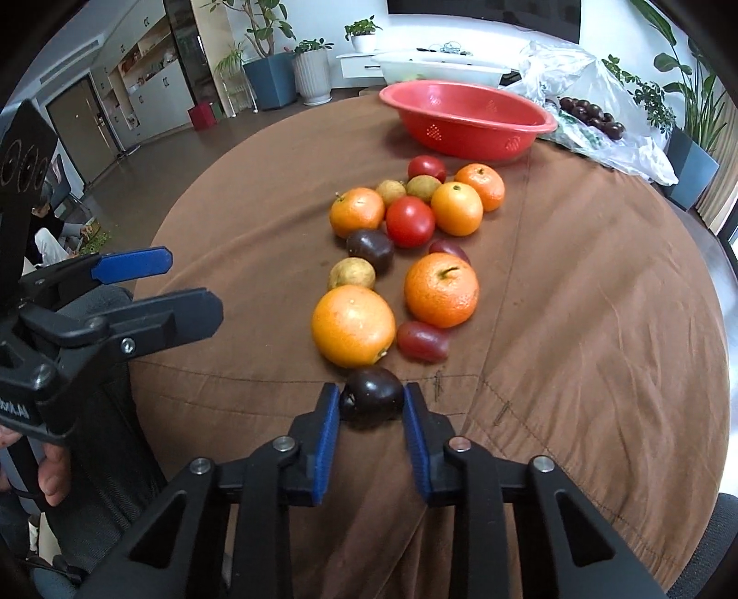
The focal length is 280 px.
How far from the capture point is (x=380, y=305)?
0.412 feet

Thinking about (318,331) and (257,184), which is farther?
(257,184)

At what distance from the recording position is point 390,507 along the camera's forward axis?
0.342 feet

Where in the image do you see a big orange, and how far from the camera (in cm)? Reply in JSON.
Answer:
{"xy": [353, 325], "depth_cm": 12.0}

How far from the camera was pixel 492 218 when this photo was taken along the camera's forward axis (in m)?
0.191

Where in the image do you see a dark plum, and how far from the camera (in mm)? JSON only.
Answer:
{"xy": [371, 398], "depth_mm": 109}

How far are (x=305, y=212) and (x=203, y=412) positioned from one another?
0.165 m

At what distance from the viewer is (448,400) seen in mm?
127

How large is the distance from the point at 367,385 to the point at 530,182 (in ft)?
0.809

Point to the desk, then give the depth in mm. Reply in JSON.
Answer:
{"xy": [576, 323], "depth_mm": 140}

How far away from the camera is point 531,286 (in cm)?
15.6

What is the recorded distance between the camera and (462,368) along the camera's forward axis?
13.5 cm

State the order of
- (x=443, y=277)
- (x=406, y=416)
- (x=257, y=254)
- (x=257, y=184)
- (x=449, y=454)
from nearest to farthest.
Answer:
(x=449, y=454) < (x=406, y=416) < (x=443, y=277) < (x=257, y=254) < (x=257, y=184)

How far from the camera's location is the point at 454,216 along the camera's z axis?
0.538ft

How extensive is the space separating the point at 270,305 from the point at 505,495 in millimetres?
156

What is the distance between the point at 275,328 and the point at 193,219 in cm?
18.8

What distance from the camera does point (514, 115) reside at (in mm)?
252

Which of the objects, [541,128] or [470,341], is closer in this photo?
[470,341]

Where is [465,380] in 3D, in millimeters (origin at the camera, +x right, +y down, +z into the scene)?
(47, 30, 131)

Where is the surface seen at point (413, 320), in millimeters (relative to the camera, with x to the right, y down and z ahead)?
(24, 0, 152)
